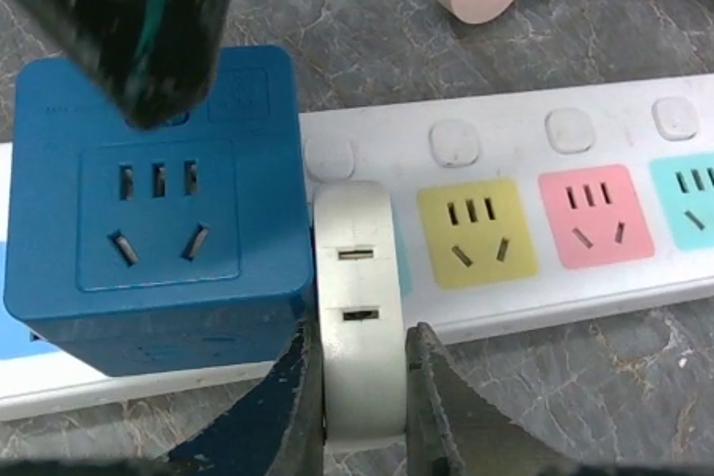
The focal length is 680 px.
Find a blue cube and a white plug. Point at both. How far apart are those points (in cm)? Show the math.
Blue cube: pixel (154, 219), depth ≈ 13.5 cm
White plug: pixel (360, 274), depth ≈ 13.5 cm
Difference across the image ≈ 4.2 cm
Depth difference = 13.5 - 13.5 = 0.0 cm
Total distance = √(difference across the image² + depth difference²) = √(4.2² + 0.0²) = 4.2 cm
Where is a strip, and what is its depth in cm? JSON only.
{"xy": [593, 148], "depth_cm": 23.0}
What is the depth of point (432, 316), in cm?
20.3
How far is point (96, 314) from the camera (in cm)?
12.8
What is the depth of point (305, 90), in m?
0.26
